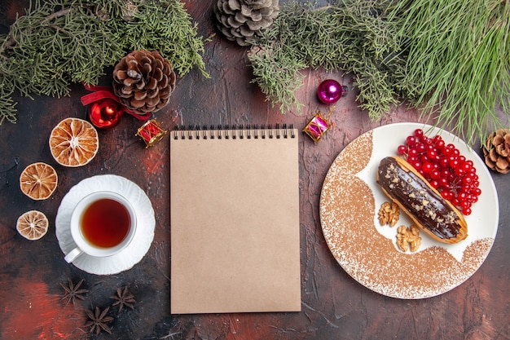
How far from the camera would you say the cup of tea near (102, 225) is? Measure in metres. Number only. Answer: 0.701
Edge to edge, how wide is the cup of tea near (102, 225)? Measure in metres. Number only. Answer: 0.073
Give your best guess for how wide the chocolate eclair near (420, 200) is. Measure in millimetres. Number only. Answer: 42
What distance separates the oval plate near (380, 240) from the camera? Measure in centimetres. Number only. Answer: 73.3
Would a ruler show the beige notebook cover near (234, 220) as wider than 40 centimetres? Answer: No
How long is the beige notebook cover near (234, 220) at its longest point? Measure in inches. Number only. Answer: 8.4
